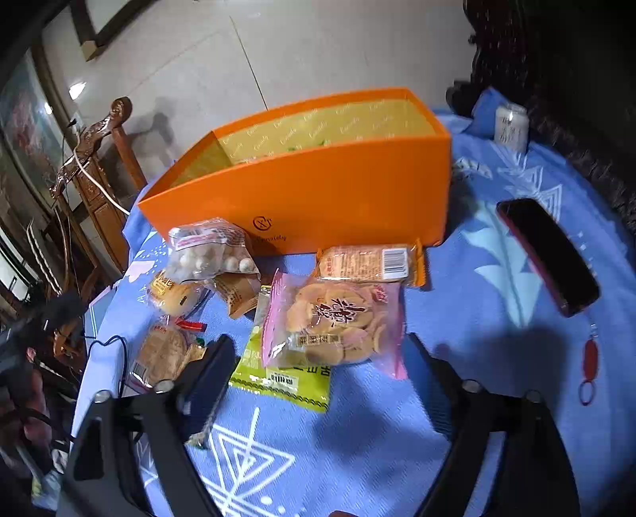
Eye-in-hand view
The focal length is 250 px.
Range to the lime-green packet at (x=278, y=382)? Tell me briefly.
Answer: In this image, the depth of the lime-green packet at (x=278, y=382) is roughly 175 mm.
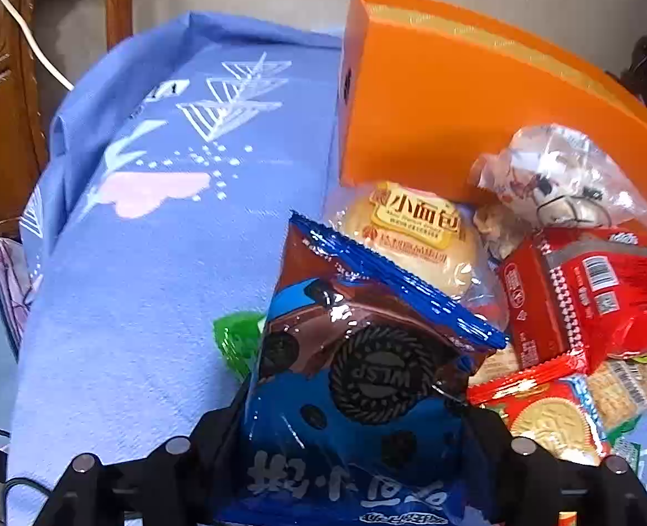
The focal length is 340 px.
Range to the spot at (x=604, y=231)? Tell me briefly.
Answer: In this image, the depth of the spot at (x=604, y=231) is roughly 146 mm.
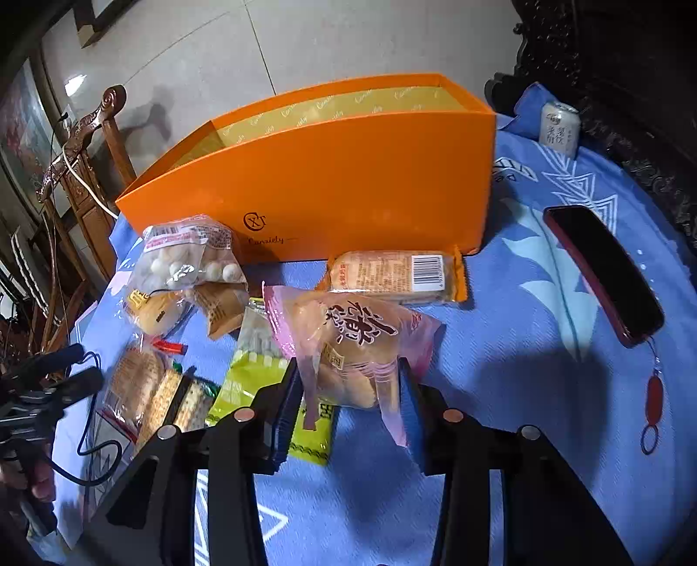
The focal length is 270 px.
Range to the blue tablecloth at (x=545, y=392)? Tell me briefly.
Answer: In this image, the depth of the blue tablecloth at (x=545, y=392) is roughly 123 mm.
